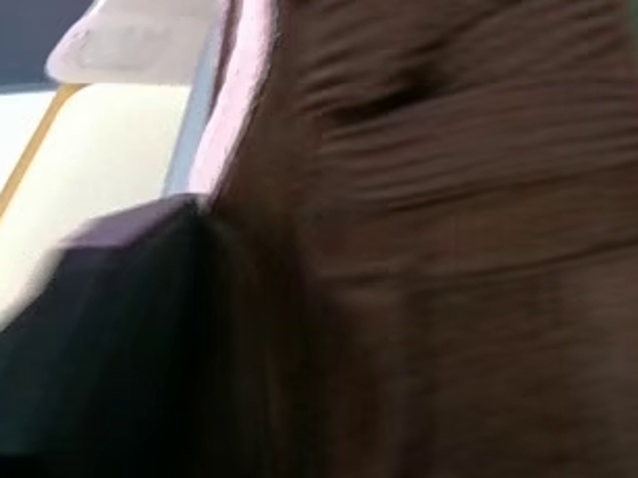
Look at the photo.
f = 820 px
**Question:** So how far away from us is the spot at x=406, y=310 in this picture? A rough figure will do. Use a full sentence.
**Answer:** From the viewpoint of this photo, the spot at x=406, y=310 is 86 mm away.

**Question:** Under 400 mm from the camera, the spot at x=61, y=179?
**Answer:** yes

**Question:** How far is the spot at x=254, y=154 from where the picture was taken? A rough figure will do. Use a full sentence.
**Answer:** The camera sees the spot at x=254, y=154 at a depth of 100 mm.

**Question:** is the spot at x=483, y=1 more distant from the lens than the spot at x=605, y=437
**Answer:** yes

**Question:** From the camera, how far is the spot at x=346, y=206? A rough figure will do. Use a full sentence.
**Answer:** The camera sees the spot at x=346, y=206 at a depth of 93 mm.

